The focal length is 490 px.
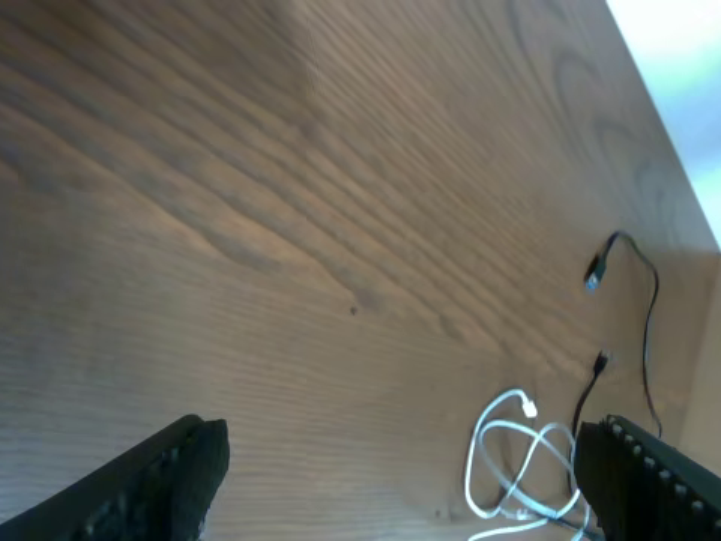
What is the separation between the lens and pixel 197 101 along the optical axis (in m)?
0.206

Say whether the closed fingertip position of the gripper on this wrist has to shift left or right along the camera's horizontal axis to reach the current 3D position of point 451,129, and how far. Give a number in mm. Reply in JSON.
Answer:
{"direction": "right", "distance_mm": 52}

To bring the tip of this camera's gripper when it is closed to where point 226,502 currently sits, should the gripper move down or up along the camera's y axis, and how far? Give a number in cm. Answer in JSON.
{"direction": "down", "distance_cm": 7.7}

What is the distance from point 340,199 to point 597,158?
0.335m

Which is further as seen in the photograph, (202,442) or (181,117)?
(181,117)

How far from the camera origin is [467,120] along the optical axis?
32.6cm

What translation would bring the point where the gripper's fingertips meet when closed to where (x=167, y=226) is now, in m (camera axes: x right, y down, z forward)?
(-0.085, -0.052, 0.110)

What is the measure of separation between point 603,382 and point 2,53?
23.80 inches

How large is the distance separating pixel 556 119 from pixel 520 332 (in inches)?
7.37

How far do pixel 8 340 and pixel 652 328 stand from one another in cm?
74.5

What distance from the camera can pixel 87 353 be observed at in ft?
0.628

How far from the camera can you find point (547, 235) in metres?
0.423

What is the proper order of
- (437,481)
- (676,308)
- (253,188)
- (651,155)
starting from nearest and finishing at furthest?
(253,188) < (437,481) < (651,155) < (676,308)

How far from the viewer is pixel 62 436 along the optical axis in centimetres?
19.0

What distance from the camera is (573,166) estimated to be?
0.440 meters

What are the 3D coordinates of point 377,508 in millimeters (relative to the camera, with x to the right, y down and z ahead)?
(12, 154, 314)

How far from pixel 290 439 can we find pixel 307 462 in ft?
0.067

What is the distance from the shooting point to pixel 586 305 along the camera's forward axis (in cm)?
49.9

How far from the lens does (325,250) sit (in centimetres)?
25.9

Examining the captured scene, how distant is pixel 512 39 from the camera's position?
349mm

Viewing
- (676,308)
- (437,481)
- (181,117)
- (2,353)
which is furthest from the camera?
(676,308)

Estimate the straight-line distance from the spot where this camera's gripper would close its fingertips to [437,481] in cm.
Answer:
29.2

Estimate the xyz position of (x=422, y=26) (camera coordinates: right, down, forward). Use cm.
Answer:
(3.7, -14.4, 28.6)

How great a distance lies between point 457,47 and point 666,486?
0.298m

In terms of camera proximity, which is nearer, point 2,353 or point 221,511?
point 2,353

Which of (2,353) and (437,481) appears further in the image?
(437,481)

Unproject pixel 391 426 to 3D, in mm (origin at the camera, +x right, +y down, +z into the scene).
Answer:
(20, 100, 312)
